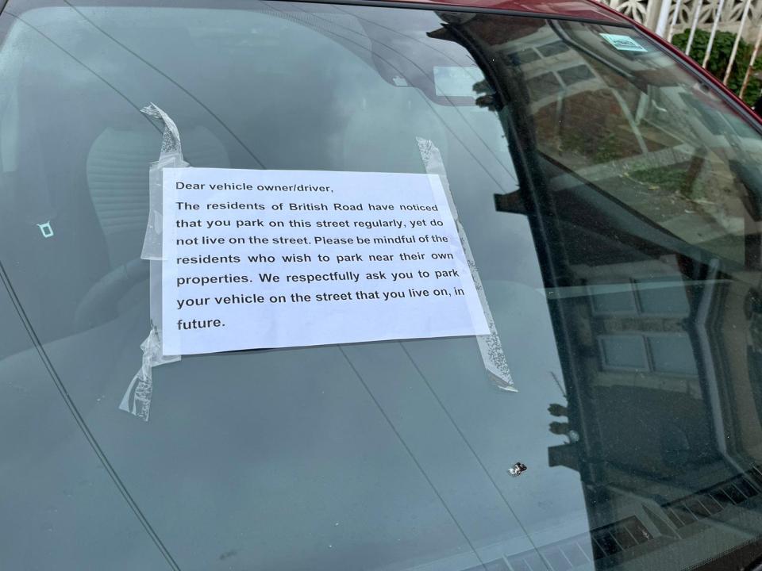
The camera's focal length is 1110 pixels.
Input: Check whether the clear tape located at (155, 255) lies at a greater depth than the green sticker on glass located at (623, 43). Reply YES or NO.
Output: NO
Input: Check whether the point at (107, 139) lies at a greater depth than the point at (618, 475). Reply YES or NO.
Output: YES
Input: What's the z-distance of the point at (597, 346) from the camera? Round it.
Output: around 111 cm
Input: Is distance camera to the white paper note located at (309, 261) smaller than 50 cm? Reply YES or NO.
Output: NO
